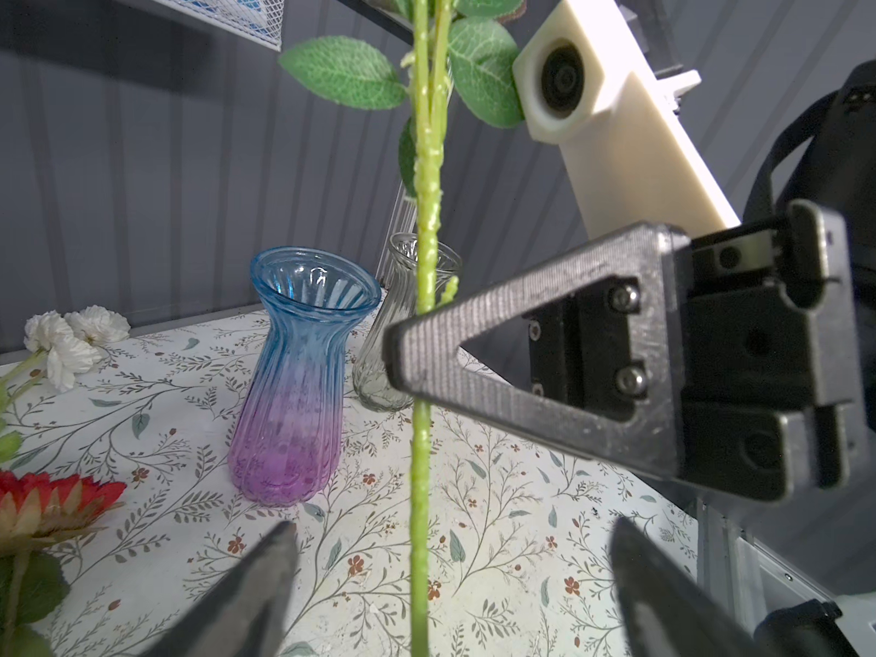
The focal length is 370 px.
The arm's lateral step to align the jaws with the white flower at pixel (68, 339) is 35.6 centimetres to the left.
The approach depth from the fingertips to the white flower at pixel (68, 339) is about 24.7 centimetres.
The red bloom at pixel (27, 500) appears at a camera distance of 24.5 centimetres.
